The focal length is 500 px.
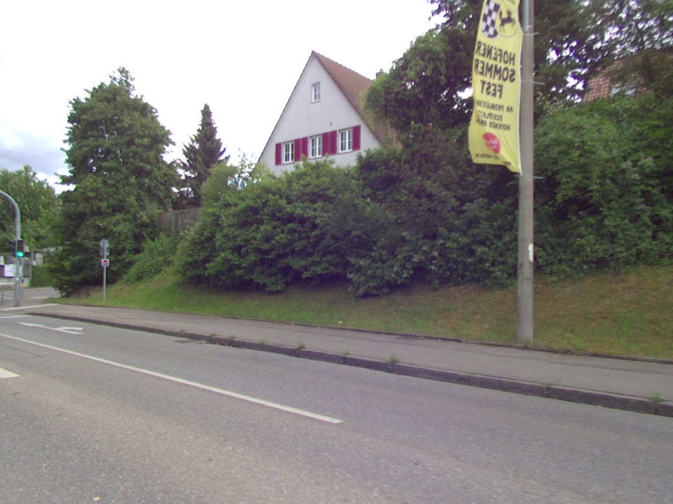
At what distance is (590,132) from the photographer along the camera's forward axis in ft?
34.6

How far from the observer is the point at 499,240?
484 inches

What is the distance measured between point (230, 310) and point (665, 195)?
11914 millimetres

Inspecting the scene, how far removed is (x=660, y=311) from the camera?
9063 millimetres

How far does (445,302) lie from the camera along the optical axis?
12.1 metres

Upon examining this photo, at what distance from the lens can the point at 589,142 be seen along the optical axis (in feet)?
34.2

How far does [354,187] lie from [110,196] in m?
17.1

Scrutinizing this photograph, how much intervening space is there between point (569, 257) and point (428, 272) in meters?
3.50

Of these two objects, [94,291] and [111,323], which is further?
[94,291]

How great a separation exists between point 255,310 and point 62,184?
771 inches

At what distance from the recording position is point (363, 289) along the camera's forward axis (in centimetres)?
1337

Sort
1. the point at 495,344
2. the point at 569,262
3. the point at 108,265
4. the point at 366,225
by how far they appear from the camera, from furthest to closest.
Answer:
the point at 108,265 > the point at 366,225 > the point at 569,262 > the point at 495,344

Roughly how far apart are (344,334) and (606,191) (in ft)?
21.3

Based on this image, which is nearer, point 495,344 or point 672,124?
point 495,344

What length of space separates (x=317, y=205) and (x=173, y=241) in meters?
12.2

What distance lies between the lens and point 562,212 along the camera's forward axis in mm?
12368

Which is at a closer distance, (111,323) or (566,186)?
(566,186)

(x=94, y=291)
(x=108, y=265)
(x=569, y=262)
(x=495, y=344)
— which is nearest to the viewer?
(x=495, y=344)

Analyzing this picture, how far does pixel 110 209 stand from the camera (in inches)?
1042

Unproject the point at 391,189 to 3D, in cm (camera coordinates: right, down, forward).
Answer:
(178, -199, 1640)

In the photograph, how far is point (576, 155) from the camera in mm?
10346

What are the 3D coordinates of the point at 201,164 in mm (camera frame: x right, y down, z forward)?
(-9409, -5912, 34903)

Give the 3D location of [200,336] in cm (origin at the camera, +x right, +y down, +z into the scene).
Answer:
(-321, 193, 1180)
